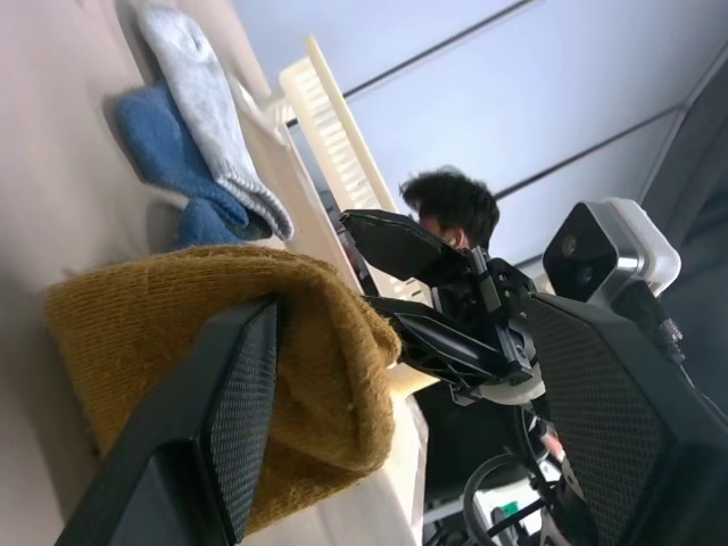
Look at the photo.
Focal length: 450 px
The camera is separated from the folded yellow sock at pixel 330,375 by 10.3 cm.
The camera is separated from the spot at 273,465 by 11.1 cm.
The camera is separated from the spot at 317,58 by 41.1 cm.
The camera is separated from the spot at 412,522 by 35.0 cm.
The camera is separated from the spot at 226,510 by 6.6 cm.
